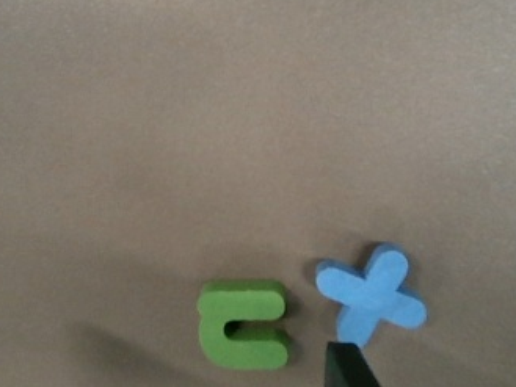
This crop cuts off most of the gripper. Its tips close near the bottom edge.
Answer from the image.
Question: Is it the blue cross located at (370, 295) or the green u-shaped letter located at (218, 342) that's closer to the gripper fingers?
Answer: The green u-shaped letter

